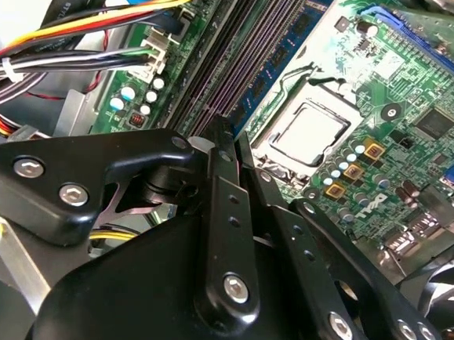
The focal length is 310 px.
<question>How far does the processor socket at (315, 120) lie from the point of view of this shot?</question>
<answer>About 18.6 cm.</answer>
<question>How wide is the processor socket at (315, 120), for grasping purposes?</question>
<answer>About 5.5 cm.</answer>
